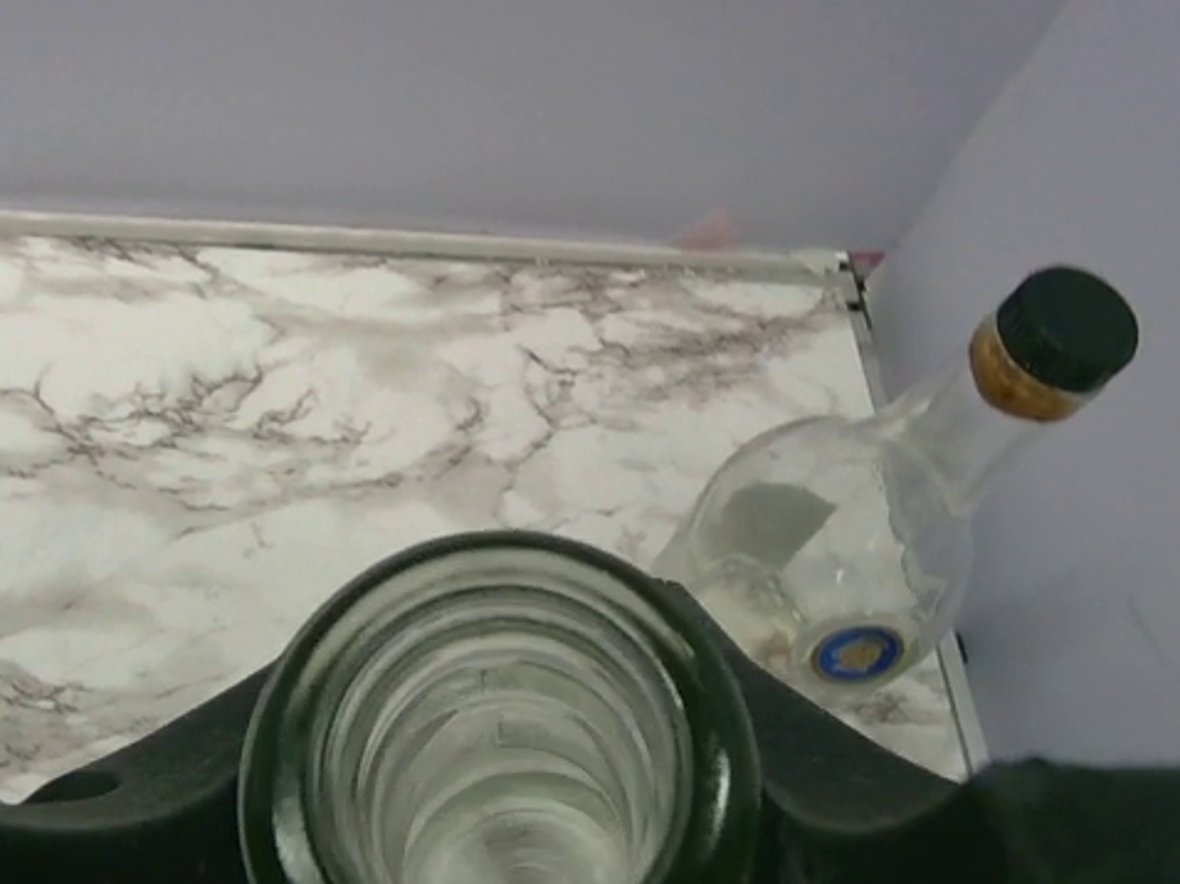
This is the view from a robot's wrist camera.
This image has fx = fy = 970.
**Suppose the picture is shown in a mirror. Does the black cap at (1065,324) then appear on the left?**
Yes.

**From the viewpoint of someone looking back toward the camera, is the black cap at (1065,324) on their left or right?**
Left.

**To back away from the bottle at (823,544), should the gripper move toward the left or right side of the image?**
Left.

